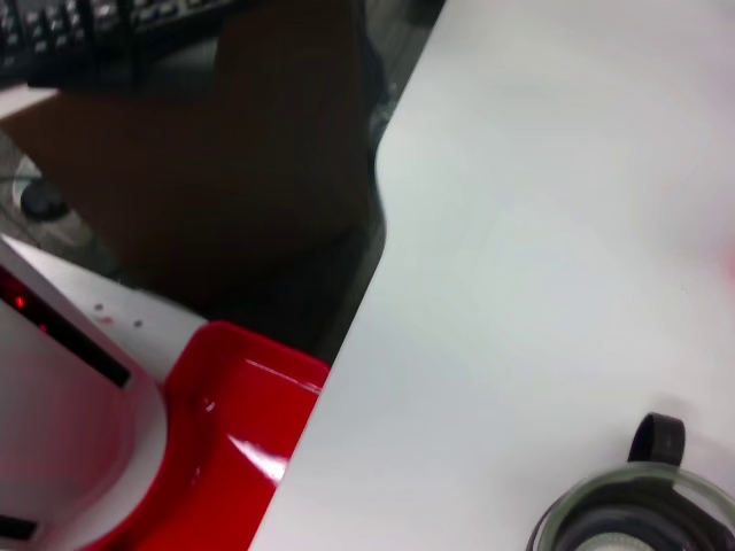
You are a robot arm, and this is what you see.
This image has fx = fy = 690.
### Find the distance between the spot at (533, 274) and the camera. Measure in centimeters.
roughly 31.5 cm

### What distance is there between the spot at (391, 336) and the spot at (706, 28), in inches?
roughly 9.5 in

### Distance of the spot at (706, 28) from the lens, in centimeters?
roughly 37.1 cm

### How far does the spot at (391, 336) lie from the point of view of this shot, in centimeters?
roughly 30.6 cm

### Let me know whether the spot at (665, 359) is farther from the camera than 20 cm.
yes

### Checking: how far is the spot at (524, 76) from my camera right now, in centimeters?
roughly 36.5 cm

